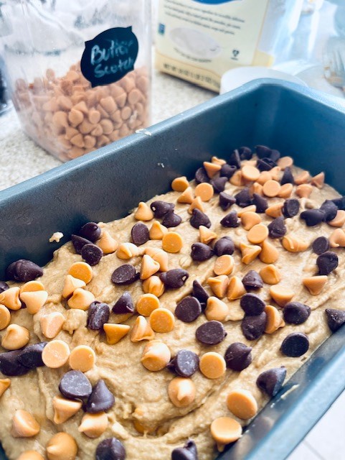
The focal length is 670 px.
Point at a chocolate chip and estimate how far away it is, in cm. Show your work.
Location: (24, 270)
Endpoints: (6, 271), (42, 270)
Apparent size = sqrt((42 - 6)^2 + (271 - 270)^2) = 36 px
Actual size: about 1.3 cm
Distance from the camera = focal length * actual size / apparent size = 670 * 1.3 / 36 = 24.2 cm
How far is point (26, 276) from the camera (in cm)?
23.6
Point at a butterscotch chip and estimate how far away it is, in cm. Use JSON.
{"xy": [156, 356], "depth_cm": 21.4}
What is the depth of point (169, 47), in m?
0.335
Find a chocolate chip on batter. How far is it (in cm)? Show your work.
Location: (100, 399)
Endpoints: (93, 413), (105, 382)
Apparent size = sqrt((105 - 93)^2 + (413 - 382)^2) = 33 px
Actual size: about 1.0 cm
Distance from the camera = focal length * actual size / apparent size = 670 * 1.0 / 33 = 20.3 cm
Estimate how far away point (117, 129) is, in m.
0.278
